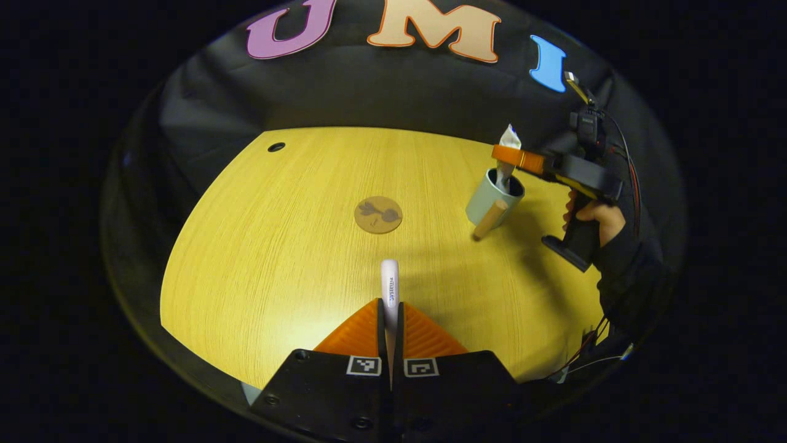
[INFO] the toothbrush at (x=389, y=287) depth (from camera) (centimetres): 14
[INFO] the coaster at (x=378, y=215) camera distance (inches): 13
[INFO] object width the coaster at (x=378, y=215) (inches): 3
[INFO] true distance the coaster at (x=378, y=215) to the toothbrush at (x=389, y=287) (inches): 8
